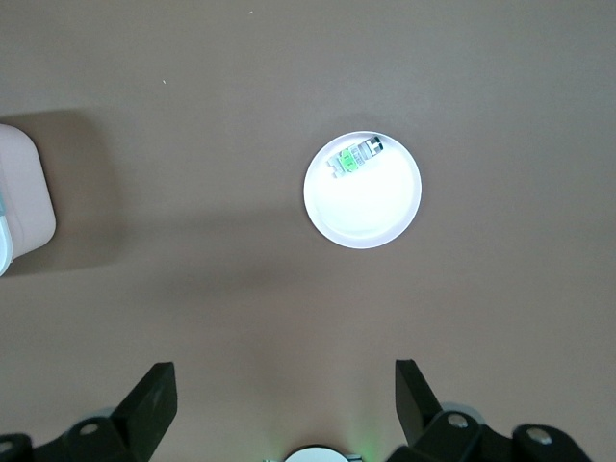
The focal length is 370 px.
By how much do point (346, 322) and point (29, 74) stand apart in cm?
64.1

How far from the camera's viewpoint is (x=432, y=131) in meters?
0.578

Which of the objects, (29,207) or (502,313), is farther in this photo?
(502,313)

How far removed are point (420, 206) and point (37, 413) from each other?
800 mm

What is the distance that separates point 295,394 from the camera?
682mm

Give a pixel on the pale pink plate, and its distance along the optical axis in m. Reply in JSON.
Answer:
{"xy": [366, 217], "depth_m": 0.607}

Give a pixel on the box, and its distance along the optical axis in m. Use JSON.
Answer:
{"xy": [24, 192], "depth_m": 0.534}

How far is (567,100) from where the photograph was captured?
56.4cm

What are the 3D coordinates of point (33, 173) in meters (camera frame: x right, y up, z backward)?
(-0.422, 0.090, -0.562)

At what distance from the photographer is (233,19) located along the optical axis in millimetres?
546

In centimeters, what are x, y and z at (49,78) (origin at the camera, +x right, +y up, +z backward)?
(-40.1, 23.7, -56.7)

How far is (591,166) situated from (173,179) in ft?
2.189

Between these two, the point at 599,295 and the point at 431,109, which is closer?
the point at 431,109

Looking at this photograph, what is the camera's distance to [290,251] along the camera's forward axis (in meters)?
0.624

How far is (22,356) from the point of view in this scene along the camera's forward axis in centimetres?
67.3

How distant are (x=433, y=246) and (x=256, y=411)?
0.441 metres

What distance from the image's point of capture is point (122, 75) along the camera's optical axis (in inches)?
22.25

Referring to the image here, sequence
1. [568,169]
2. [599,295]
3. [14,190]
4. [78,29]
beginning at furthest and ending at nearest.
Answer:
[599,295] > [568,169] > [78,29] > [14,190]

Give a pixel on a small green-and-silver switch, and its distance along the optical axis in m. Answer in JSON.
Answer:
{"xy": [355, 157], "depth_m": 0.561}

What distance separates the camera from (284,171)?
0.595 meters
